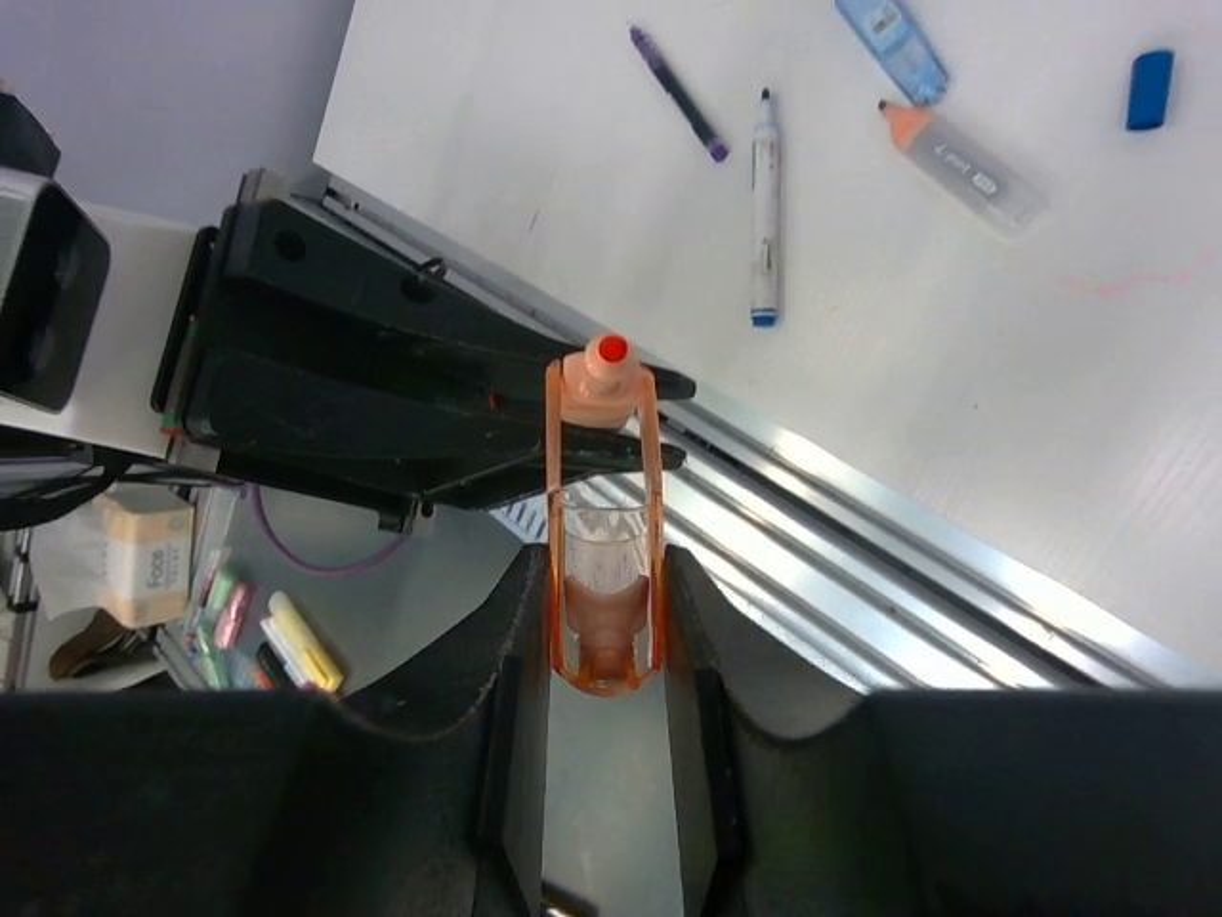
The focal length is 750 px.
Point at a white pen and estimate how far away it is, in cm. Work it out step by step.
Pixel: (766, 144)
Edges: (764, 327), (767, 90)
Span in the image = √((767 − 764)² + (327 − 90)²) = 237 px
True span ≈ 13.8 cm
Distance from the camera = focal length × true span / span in the image = 750 × 13.8 / 237 = 43.7 cm
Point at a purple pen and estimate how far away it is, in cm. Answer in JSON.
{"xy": [642, 42], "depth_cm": 47.9}
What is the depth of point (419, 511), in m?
0.24
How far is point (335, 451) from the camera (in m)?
0.18
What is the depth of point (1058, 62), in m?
0.36
